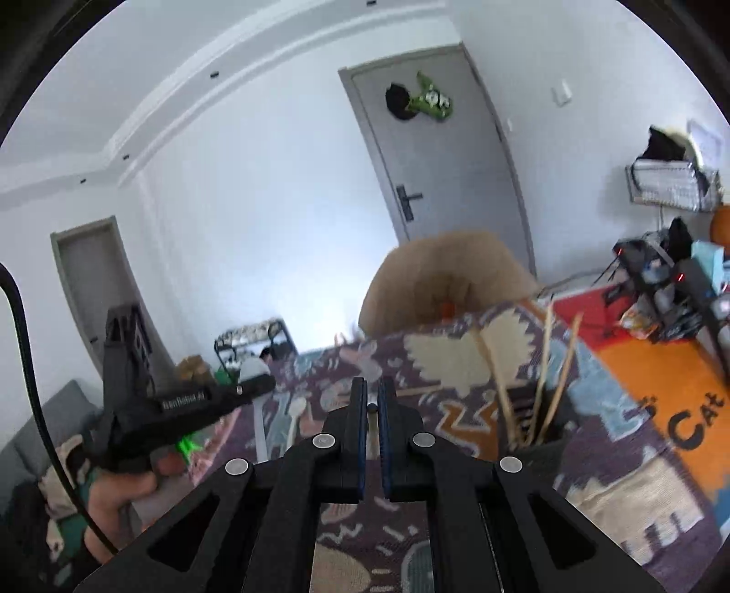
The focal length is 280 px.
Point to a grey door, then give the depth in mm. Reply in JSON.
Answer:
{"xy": [437, 155], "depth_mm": 1488}

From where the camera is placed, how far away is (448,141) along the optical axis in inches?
56.66

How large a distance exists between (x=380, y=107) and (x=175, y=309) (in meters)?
2.386

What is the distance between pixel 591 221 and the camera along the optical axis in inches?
32.30

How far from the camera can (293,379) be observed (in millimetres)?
605

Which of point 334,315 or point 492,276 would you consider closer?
point 492,276

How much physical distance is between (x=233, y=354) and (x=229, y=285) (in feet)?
1.825

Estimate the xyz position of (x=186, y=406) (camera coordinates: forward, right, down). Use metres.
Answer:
(0.152, -0.122, 0.062)

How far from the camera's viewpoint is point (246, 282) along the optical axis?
6.484 ft

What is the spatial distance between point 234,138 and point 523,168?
192.0 cm

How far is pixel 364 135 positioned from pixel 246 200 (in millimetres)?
919

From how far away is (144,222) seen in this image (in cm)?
186.6

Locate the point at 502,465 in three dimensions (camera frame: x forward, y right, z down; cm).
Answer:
(6.4, 3.7, 4.2)

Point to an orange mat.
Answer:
(660, 379)

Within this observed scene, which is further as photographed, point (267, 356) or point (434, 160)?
point (267, 356)

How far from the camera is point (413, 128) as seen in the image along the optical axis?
1.435 m

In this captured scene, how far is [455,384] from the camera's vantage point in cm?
42.0

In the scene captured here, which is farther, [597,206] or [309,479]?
[597,206]

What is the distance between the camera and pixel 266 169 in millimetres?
1632
